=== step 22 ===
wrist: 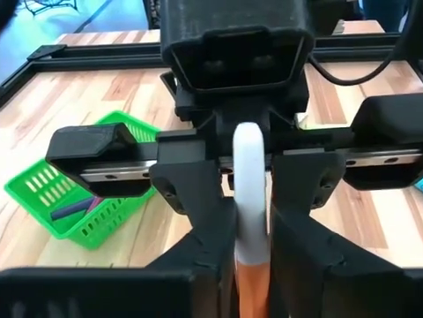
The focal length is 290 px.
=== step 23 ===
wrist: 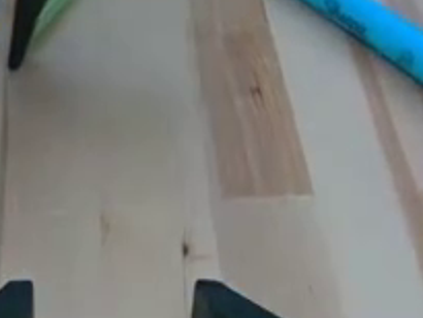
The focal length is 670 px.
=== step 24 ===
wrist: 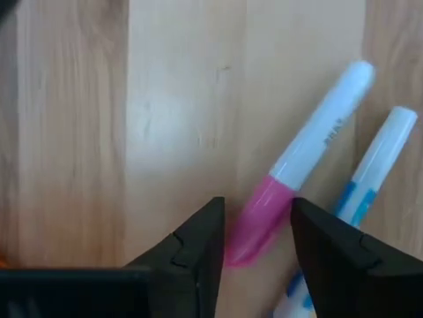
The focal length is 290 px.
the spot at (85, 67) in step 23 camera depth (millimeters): 324
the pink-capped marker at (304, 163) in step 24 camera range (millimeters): 98
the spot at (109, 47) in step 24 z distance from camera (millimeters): 112
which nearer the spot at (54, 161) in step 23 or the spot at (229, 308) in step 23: spot at (229, 308) in step 23
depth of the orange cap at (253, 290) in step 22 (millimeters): 102
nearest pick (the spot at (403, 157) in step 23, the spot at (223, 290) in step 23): spot at (223, 290) in step 23
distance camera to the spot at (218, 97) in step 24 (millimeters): 108
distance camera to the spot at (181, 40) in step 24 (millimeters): 108
